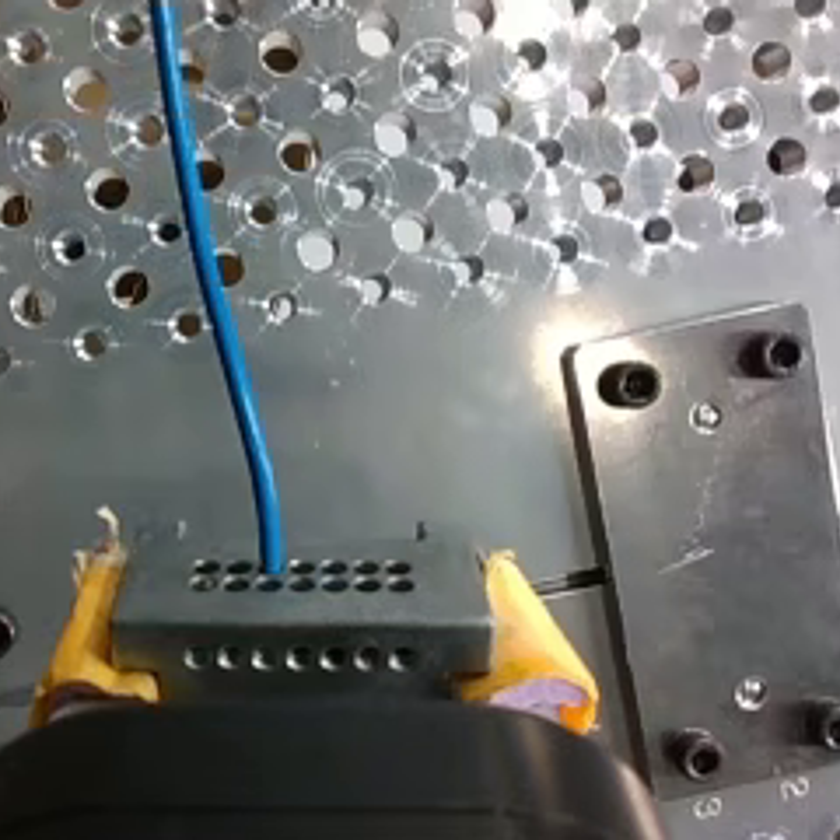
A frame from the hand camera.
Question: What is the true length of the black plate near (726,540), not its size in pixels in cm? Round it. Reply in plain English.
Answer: The estimate for the length of the black plate near (726,540) is 10 cm.

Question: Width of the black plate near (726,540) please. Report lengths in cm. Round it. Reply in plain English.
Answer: The real width of the black plate near (726,540) is roughly 5 cm.

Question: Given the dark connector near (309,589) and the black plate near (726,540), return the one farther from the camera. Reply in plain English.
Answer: Of the dark connector near (309,589) and the black plate near (726,540), the one with the larger depth is the black plate.

